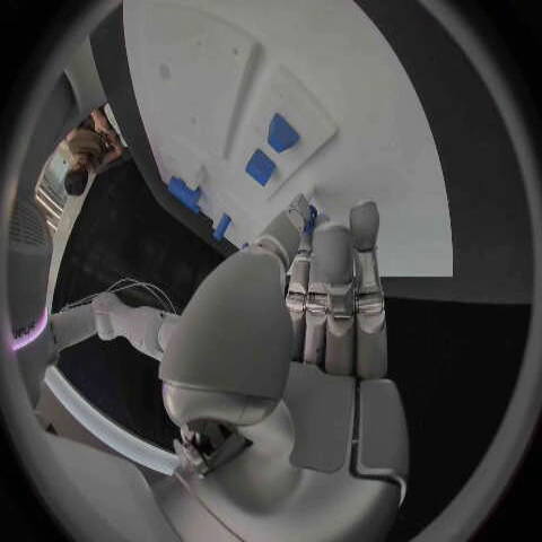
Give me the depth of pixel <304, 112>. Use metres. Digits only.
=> 0.076
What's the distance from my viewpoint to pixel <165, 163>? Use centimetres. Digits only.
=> 21.4
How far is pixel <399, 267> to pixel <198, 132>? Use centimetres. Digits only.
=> 25.7
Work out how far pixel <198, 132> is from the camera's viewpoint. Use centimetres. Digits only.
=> 13.0
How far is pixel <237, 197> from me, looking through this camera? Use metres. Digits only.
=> 0.206
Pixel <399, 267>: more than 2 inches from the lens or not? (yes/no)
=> Yes.
